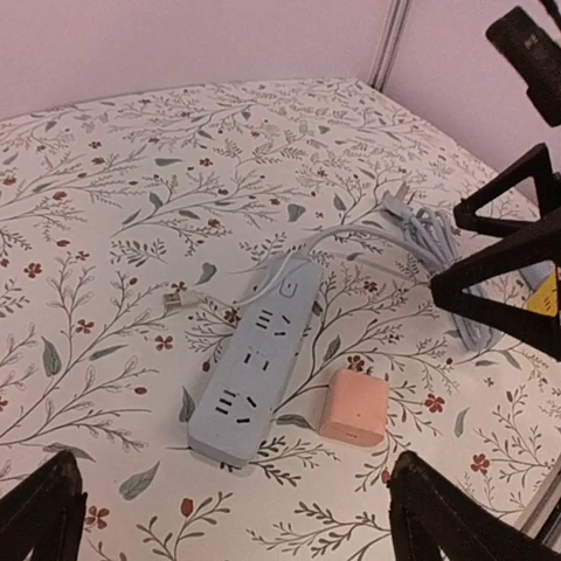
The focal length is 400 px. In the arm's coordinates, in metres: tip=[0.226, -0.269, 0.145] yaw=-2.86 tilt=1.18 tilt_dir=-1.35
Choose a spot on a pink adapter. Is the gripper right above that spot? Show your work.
Pink adapter: at (353, 415)
Where the gripper would land: (199, 533)
Offset right in the image ≈ 0.092 m
Offset up in the image ≈ 0.070 m
Image right, in the arm's axes = (cos(yaw), sin(yaw)) = (cos(-2.86), sin(-2.86)) = (-0.961, -0.278)
Image up, in the arm's axes = (-sin(yaw), cos(yaw)) = (0.278, -0.961)
Move = offset right × image right + offset up × image up = 0.092 × (-0.961, -0.278) + 0.070 × (0.278, -0.961) = (-0.069, -0.093) m
New position = tip + move = (0.226, -0.269) + (-0.069, -0.093) = (0.157, -0.362) m
Length of the move = √((-0.069)² + (-0.093)²) = 0.116 m
Lined up (within 0.02 m)? 0.116 ≥ 0.02, so no
